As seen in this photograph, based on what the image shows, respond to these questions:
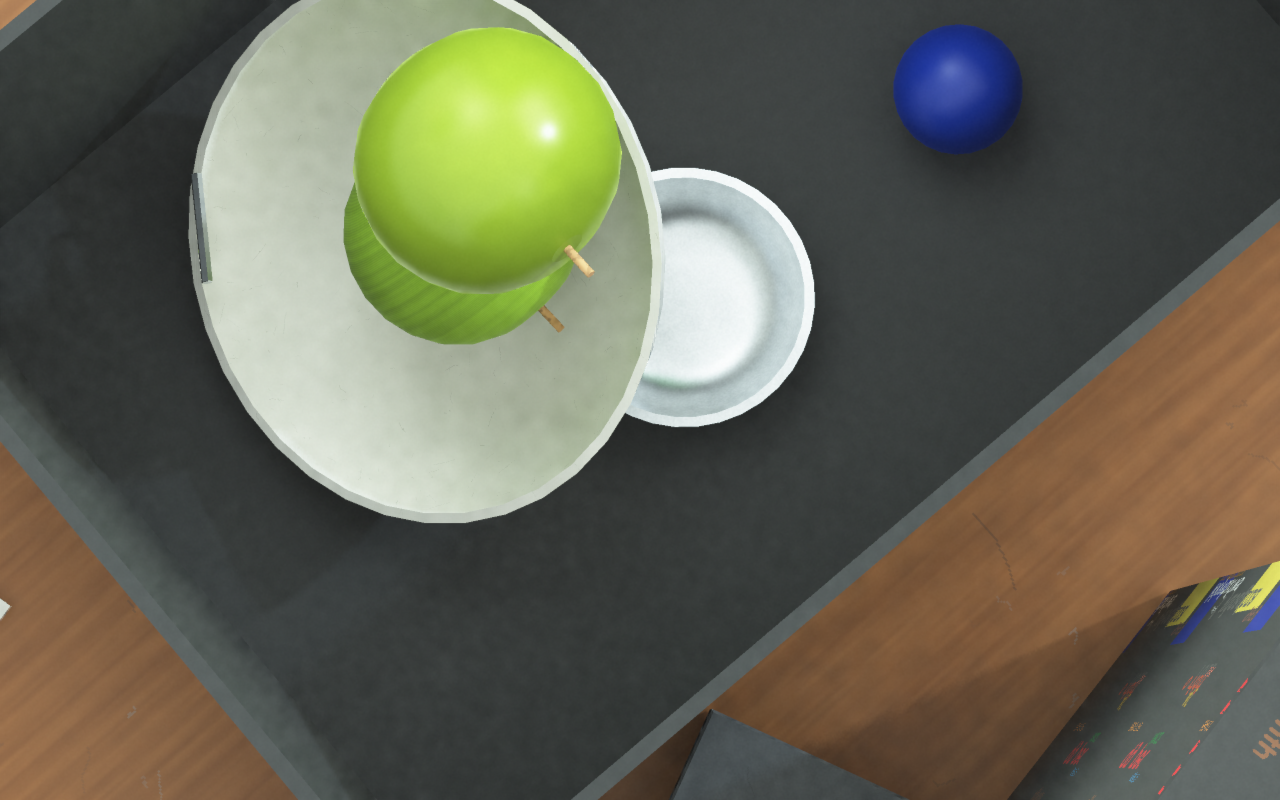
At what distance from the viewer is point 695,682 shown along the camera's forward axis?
3.704 feet

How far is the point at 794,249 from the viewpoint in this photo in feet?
3.673

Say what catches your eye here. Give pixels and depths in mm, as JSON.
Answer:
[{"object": "bowl", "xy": [332, 345], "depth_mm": 1135}, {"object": "ball", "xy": [958, 89], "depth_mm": 1106}]

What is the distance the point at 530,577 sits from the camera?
113.2 cm

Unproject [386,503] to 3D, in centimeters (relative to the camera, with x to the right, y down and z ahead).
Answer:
(-7.6, 3.1, 110.1)

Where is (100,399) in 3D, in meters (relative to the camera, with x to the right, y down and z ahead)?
(-0.168, 0.000, 1.137)

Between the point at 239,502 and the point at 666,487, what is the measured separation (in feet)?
0.435

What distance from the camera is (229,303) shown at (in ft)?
3.692

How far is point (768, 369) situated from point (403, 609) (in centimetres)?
13.5

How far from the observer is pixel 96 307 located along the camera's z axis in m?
1.140

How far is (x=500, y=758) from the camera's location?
44.37 inches

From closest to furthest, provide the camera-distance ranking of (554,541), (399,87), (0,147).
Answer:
(399,87)
(0,147)
(554,541)

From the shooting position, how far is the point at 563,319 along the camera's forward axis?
3.640 ft

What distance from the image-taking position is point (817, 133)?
1.144m

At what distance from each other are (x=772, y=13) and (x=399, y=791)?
0.883 ft

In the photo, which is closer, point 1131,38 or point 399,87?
point 399,87

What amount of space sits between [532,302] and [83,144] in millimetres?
163

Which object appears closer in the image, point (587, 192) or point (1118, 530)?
point (587, 192)
